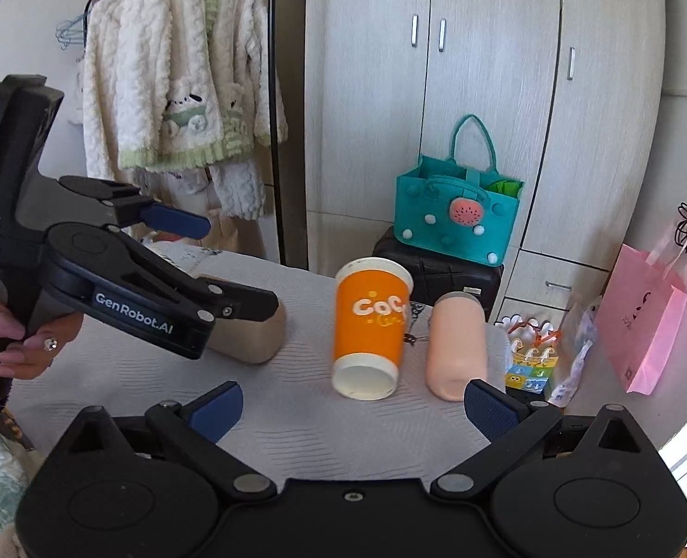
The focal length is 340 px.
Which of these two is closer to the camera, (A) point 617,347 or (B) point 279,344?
(B) point 279,344

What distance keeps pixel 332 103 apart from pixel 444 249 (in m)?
0.527

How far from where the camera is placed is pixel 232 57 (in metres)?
0.753

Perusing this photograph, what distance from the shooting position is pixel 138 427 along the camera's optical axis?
7.4cm

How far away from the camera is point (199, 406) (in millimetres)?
94

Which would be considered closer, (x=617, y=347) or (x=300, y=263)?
(x=617, y=347)

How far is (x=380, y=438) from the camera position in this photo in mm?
280

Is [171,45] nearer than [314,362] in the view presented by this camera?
No

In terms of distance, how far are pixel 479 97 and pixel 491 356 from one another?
0.740 metres

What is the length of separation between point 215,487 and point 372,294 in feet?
0.959

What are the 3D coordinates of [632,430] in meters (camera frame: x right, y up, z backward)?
(0.073, -0.036, -0.057)

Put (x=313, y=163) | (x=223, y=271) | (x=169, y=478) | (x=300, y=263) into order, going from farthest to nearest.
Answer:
(x=300, y=263) → (x=313, y=163) → (x=223, y=271) → (x=169, y=478)

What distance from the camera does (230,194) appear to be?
1.132 meters

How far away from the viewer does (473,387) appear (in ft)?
0.391

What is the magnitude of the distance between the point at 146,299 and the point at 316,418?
22.7 centimetres

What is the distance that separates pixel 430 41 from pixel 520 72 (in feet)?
0.824

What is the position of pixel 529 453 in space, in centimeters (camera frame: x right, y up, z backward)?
(4.3, -3.9, -6.3)

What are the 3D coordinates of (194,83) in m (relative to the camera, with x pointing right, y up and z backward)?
(-0.355, 0.474, -0.671)

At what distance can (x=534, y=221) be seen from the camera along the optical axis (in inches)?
35.85

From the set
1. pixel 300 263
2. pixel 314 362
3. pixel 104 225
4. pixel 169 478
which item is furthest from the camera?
pixel 300 263

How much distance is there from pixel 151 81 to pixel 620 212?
130.7cm

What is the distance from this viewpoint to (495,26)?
655 mm

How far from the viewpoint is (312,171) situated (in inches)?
41.32
